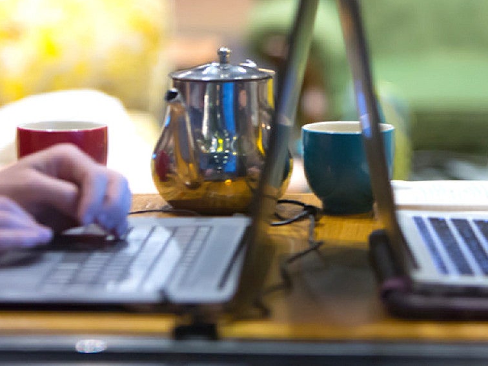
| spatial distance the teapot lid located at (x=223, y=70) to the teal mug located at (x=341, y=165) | 14.5 centimeters |
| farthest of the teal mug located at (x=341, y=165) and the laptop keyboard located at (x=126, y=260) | the teal mug |
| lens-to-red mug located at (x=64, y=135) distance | 107.8 centimeters |
